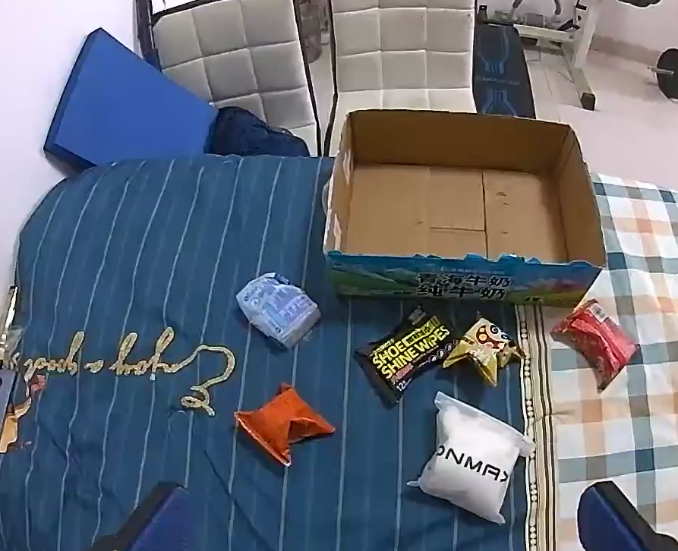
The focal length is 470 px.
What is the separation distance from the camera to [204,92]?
3.786ft

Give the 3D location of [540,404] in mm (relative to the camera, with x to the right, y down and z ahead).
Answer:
(245, 153, 512)

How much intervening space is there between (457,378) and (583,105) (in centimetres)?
185.8

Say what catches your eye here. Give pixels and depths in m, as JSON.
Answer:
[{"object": "checked cloth", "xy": [648, 363], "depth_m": 0.517}, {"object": "blue striped cloth", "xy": [140, 256], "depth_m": 0.672}, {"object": "white pouch", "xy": [471, 458], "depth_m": 0.444}, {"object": "yellow snack bag", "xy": [485, 349], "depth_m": 0.521}, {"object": "red pack", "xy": [595, 341], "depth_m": 0.526}, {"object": "open cardboard box", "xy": [462, 203], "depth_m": 0.671}]

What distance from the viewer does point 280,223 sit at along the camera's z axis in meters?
0.692

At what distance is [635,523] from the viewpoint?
7.5 cm

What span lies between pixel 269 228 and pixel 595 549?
0.641 metres

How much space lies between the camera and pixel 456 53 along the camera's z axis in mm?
1190

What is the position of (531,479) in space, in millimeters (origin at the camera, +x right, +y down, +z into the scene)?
(223, 233, 468)

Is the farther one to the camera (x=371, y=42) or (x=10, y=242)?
(x=371, y=42)

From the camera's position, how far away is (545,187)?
26.56 inches

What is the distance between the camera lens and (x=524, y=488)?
0.464m

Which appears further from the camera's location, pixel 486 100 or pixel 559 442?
pixel 486 100

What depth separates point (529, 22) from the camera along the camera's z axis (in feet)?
6.468

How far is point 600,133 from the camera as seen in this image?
1.733 meters

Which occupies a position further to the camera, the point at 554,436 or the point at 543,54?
the point at 543,54

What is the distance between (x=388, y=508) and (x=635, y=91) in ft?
7.808

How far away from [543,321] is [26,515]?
772mm
